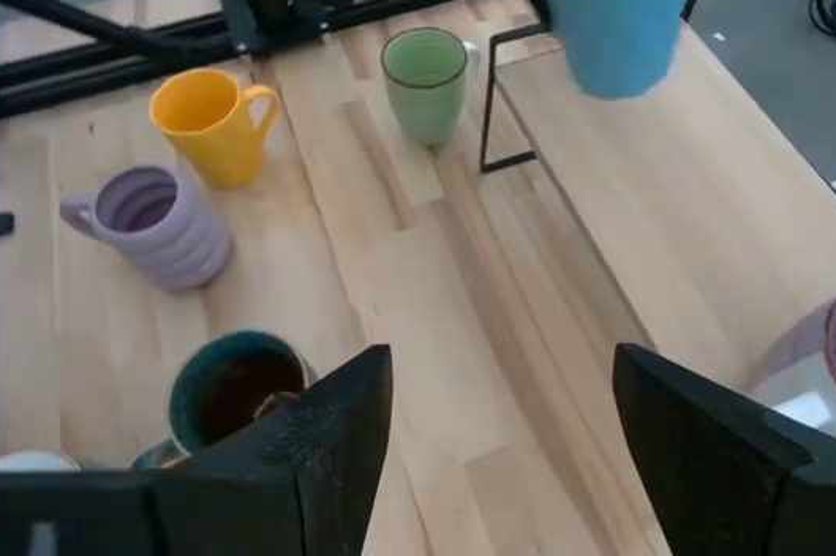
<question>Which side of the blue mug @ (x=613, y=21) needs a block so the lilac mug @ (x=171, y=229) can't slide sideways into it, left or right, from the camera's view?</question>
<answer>Left.</answer>
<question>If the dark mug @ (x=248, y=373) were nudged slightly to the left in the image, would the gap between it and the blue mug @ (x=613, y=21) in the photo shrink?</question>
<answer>No.</answer>
